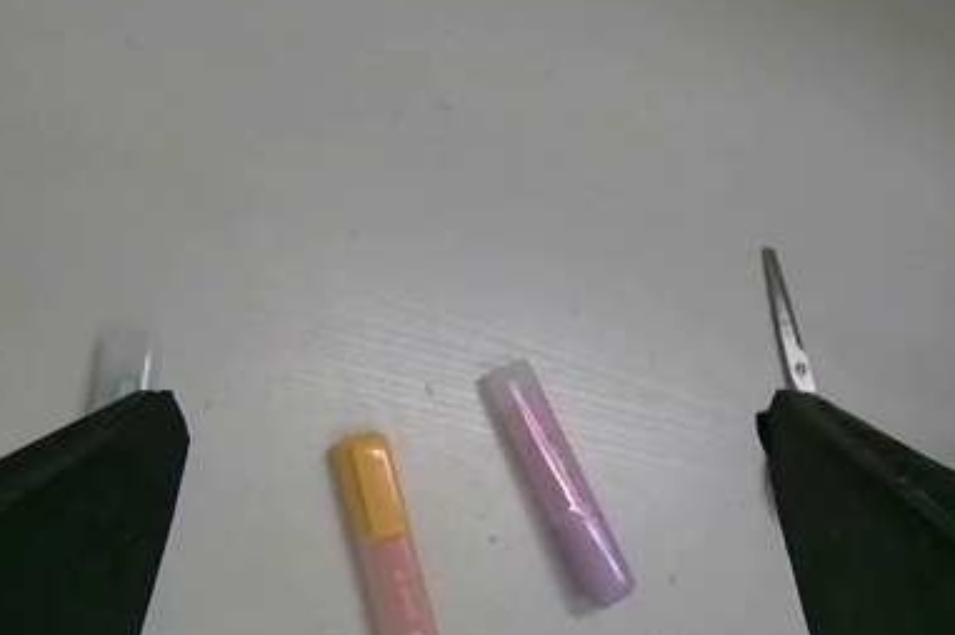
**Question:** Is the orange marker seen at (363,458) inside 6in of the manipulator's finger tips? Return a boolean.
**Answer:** false

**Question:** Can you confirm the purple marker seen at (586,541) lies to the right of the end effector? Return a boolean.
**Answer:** true

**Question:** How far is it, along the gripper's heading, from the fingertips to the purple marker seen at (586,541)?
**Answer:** 4.4in

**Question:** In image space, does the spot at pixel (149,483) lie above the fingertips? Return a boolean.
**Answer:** false

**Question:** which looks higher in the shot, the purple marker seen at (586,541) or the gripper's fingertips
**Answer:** the gripper's fingertips

